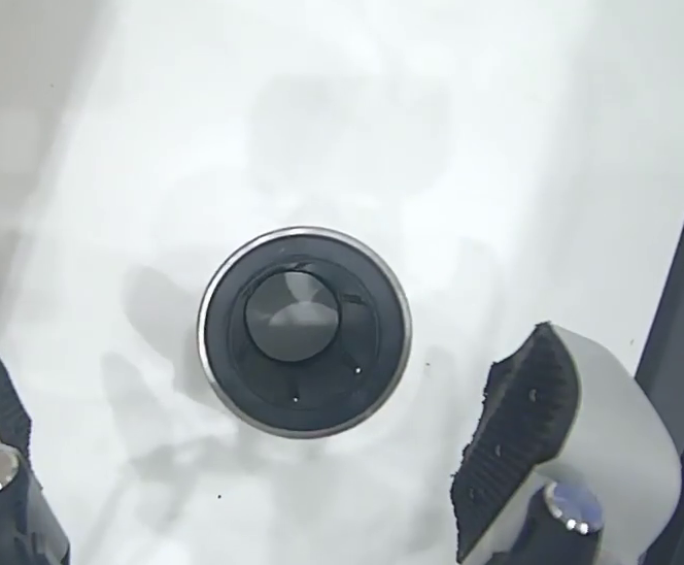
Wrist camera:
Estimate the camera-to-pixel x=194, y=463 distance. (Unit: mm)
182 mm
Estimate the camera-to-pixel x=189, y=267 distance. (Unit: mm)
183 mm
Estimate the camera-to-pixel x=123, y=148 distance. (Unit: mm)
181 mm
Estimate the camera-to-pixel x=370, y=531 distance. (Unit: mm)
191 mm
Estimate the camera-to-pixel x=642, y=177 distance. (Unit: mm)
206 mm
